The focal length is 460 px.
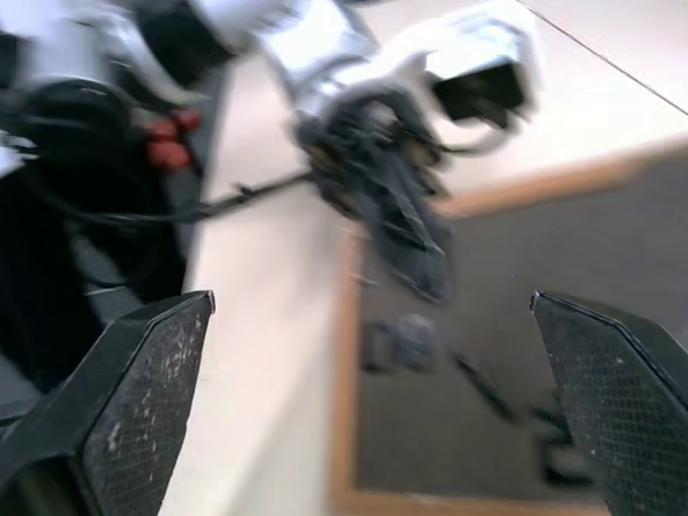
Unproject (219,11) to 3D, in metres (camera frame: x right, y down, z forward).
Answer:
(-0.073, -0.144, 0.265)

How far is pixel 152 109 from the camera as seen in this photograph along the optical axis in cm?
30.6

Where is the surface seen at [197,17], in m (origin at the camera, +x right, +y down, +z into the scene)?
(-0.086, -0.142, 0.268)

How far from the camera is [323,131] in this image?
0.776ft

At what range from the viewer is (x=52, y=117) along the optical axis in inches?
10.81

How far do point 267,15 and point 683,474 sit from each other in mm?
285

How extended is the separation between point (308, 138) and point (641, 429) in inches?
8.16

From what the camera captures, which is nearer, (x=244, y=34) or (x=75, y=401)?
(x=75, y=401)

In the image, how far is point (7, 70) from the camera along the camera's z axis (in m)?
0.27

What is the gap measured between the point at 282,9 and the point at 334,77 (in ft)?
0.21

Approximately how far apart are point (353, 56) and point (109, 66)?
0.15 m

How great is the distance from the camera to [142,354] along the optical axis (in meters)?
0.07

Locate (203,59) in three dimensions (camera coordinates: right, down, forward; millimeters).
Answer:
(-89, -126, 288)

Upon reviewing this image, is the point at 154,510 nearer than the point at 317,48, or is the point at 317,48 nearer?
the point at 154,510

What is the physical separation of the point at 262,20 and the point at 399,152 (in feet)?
0.41

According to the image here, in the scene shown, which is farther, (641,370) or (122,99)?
(122,99)

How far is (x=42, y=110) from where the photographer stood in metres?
0.27

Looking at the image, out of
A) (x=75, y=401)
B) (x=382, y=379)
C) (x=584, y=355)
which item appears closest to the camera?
(x=75, y=401)

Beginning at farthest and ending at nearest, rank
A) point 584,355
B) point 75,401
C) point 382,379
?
point 382,379
point 584,355
point 75,401

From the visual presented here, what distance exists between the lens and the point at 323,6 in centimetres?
26.5

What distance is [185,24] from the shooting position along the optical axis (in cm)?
27.1

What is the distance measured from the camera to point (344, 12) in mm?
266

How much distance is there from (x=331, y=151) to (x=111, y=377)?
19.2 cm
